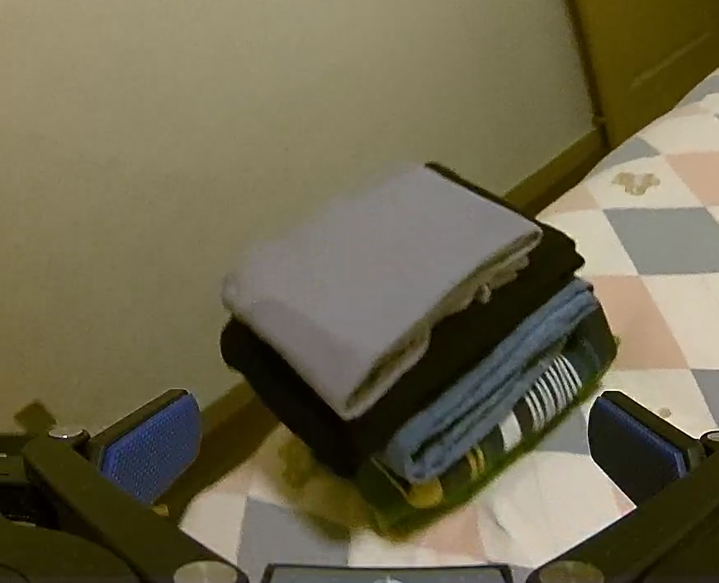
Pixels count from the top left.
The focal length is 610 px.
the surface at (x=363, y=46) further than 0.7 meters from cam yes
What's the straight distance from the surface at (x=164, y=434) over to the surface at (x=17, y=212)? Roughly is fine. Straight line: 1.3 meters.
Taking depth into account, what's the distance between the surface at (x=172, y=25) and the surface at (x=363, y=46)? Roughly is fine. Roughly 0.5 meters in a straight line.
